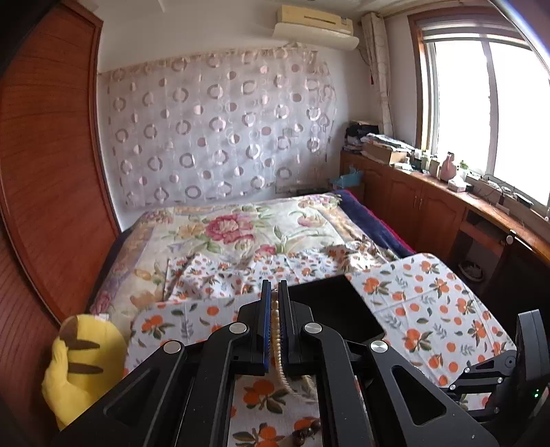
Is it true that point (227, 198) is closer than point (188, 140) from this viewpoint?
No

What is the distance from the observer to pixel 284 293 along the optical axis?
108 mm

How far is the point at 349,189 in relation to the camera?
184.4cm

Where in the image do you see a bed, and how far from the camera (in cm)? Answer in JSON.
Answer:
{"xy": [248, 226], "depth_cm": 114.7}

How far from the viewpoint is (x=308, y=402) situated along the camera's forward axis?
202 mm

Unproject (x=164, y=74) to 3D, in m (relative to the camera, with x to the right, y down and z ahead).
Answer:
(-1.005, -1.454, 1.320)

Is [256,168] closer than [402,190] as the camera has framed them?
No

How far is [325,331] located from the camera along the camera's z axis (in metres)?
0.076

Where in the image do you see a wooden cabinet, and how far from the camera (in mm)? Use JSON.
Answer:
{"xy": [430, 206], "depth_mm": 1192}

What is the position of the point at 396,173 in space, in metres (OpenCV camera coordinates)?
(0.983, -0.489, 1.461)

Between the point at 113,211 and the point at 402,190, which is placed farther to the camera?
the point at 402,190

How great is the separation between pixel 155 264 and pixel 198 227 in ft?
1.297

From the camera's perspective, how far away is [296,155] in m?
2.045

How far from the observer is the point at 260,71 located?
154.4cm

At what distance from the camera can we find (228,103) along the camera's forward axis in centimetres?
164.2

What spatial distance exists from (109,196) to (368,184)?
2.070 metres

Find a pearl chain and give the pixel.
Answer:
[275, 329]

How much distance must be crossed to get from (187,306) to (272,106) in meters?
1.951

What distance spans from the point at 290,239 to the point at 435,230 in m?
1.068

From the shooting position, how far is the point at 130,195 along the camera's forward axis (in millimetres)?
1761
